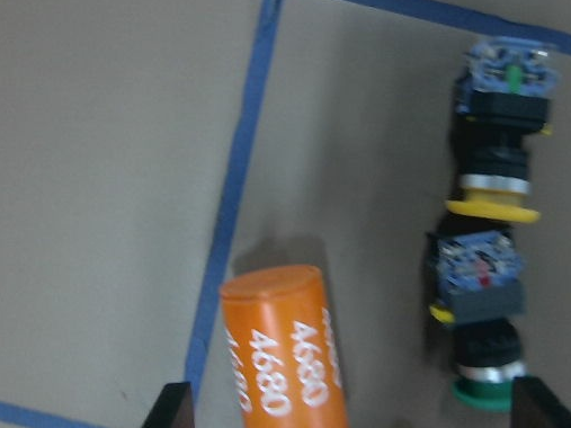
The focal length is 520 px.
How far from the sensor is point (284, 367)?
21.5 cm

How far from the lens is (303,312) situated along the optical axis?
21.7cm

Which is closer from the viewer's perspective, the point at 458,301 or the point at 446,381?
the point at 458,301

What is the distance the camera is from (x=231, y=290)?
8.92 inches

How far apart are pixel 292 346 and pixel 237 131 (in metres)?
0.105

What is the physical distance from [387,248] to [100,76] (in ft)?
0.530

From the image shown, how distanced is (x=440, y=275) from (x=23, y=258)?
7.90 inches

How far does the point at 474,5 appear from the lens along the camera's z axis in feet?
0.799

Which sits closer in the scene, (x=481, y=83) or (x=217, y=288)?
(x=481, y=83)

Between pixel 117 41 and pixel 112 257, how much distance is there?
0.342 ft

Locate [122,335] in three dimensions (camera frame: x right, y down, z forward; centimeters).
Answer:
(-8.1, 6.0, 26.4)

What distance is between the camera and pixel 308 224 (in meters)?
0.256

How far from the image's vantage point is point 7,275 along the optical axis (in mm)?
263

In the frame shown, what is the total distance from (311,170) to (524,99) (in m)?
0.100

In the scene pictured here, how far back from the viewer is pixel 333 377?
0.227 metres

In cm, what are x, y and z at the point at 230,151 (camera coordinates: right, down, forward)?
(-2.7, -3.0, 25.4)

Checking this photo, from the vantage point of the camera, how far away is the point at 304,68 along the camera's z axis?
249 mm

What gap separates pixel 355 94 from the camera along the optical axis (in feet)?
0.818

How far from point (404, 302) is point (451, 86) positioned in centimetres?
10.8

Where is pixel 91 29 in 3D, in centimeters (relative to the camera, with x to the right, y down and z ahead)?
(-9.2, -8.8, 25.1)

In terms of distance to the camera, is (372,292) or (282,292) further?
(372,292)
